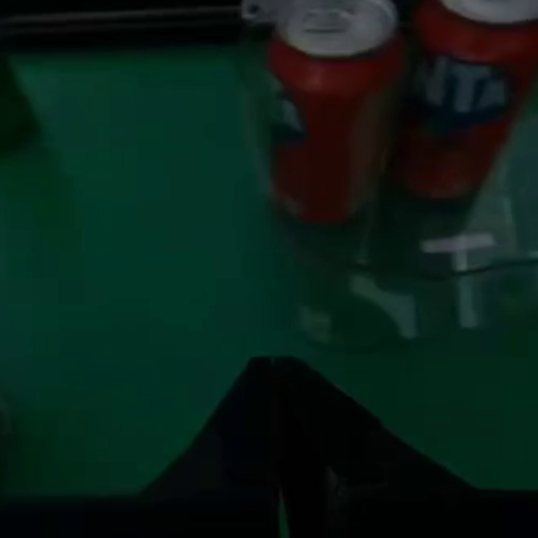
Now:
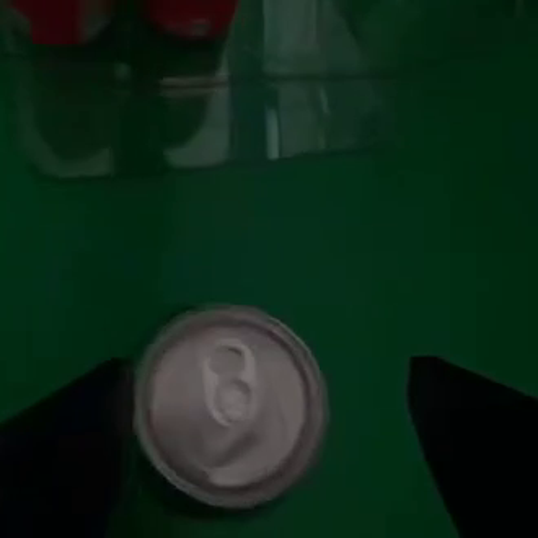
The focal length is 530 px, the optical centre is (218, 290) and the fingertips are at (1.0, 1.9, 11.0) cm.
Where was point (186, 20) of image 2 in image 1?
[441, 187]
